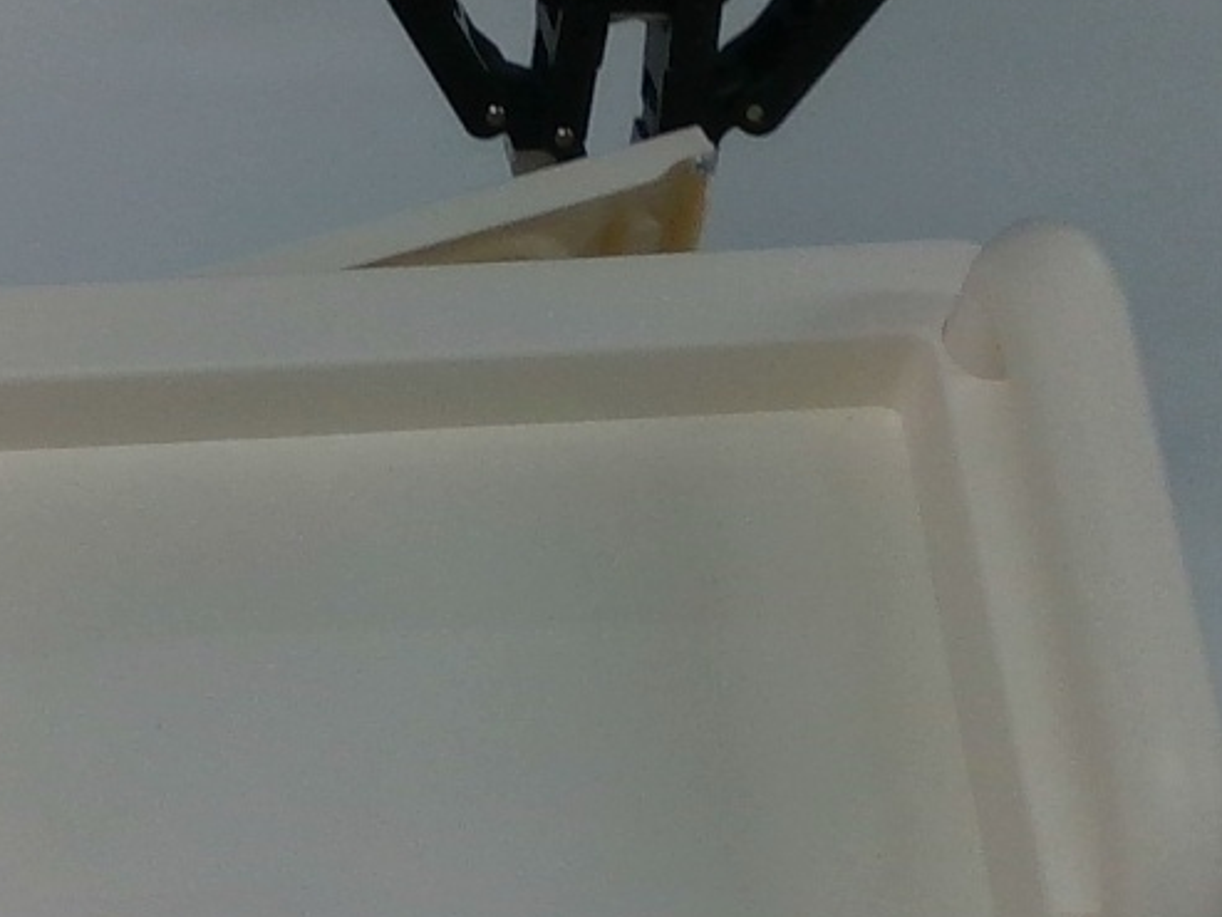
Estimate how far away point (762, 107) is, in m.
0.55
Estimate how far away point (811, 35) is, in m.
0.54
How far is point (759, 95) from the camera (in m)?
0.55
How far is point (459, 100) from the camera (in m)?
0.54
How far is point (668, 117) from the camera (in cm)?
55.4
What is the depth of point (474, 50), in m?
0.54
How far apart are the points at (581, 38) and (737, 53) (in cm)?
5.5
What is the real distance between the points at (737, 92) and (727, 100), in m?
0.003
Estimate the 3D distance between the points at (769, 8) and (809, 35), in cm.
2.0
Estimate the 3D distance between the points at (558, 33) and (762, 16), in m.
0.06
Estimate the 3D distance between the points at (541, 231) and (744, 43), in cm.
7.0
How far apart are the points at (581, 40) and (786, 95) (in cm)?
5.8
